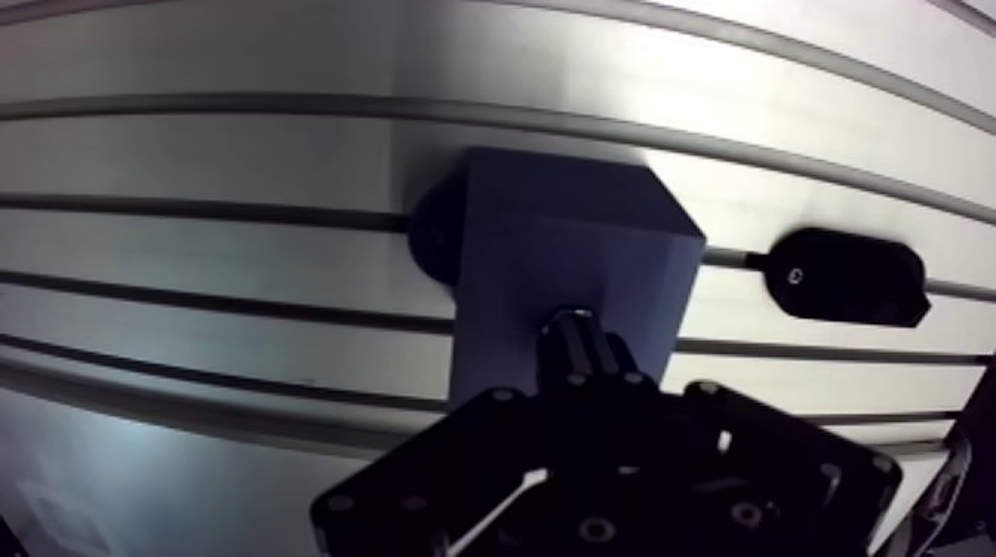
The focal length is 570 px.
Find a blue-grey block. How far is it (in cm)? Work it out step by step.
Pixel: (583, 236)
Edges: (460, 276), (689, 295)
Apparent size = sqrt((689 - 460)^2 + (295 - 276)^2) = 230 px
Physical size ≈ 7.3 cm
Depth = focal length * physical size / apparent size = 570 * 7.3 / 230 = 18.1 cm
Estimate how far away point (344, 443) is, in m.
0.295
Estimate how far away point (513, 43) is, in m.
0.201
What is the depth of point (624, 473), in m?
0.099
